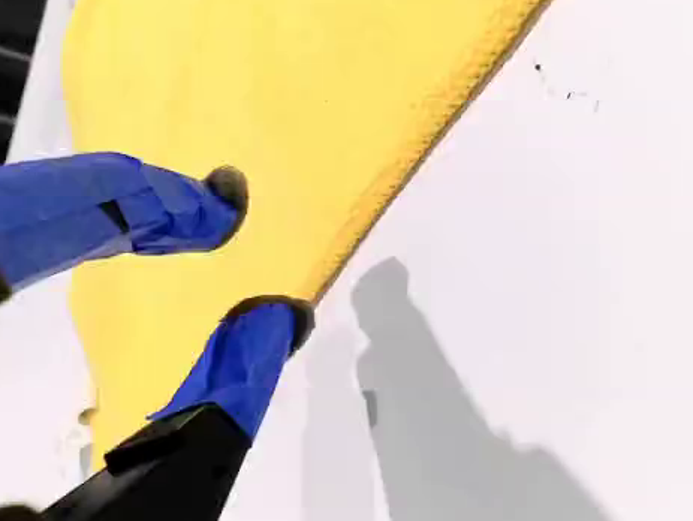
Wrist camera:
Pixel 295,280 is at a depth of 7 inches.
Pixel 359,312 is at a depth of 6 inches.
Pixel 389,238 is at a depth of 6 inches.
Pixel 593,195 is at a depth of 4 inches.
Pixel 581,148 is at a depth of 5 inches.
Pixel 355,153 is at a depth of 7 inches.
